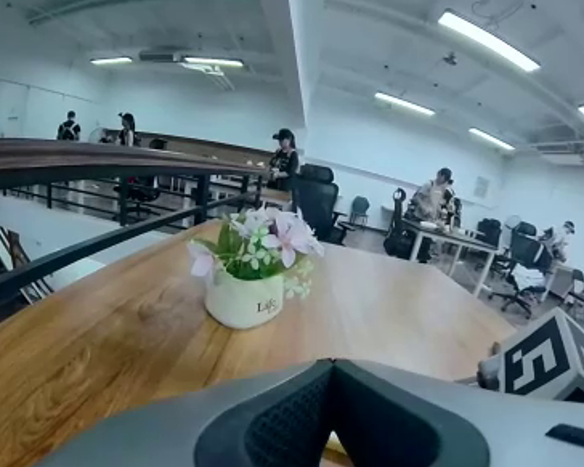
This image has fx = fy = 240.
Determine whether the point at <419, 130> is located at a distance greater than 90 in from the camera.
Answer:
yep
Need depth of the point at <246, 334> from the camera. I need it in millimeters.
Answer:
344
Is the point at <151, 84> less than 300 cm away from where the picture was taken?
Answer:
nope
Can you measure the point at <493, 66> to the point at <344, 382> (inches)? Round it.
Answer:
183
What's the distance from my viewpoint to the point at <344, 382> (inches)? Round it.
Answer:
3
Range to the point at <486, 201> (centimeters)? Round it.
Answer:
509
